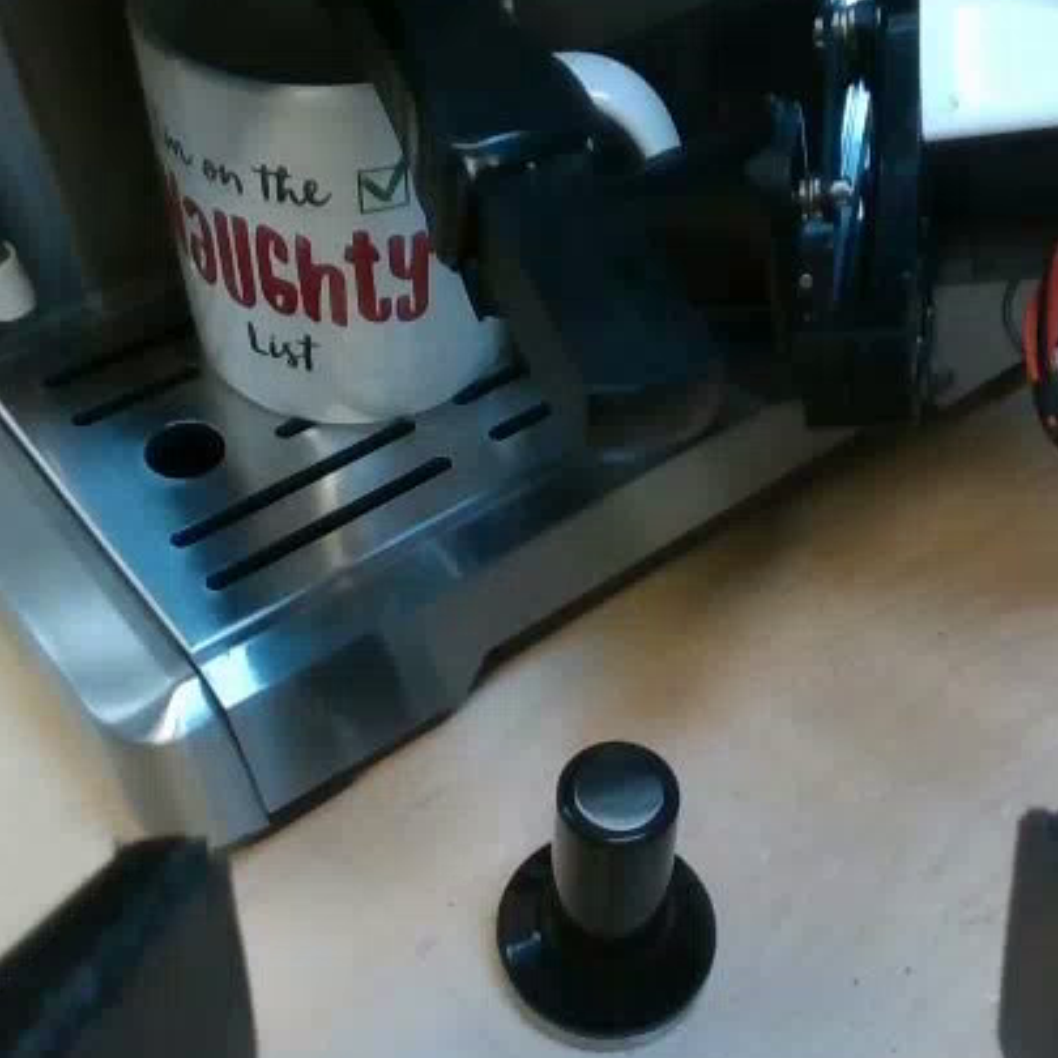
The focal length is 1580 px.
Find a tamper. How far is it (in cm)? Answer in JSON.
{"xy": [607, 894], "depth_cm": 32.0}
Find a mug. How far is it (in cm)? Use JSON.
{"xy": [314, 236], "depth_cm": 33.6}
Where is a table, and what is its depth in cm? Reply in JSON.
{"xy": [902, 654], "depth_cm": 41.6}
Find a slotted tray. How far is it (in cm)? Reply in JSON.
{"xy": [327, 510], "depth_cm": 36.6}
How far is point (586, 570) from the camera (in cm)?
39.0
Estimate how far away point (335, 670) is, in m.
0.35
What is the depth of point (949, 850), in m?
0.38
